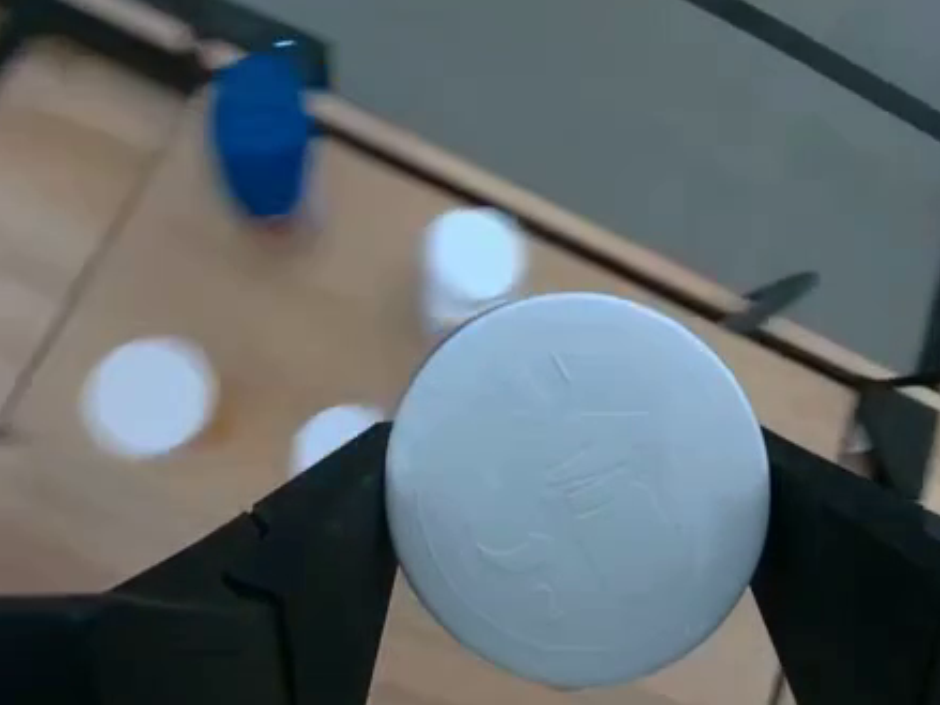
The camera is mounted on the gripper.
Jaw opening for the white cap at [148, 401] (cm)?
approximately 5.0 centimeters
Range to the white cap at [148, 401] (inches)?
approximately 10.6 inches
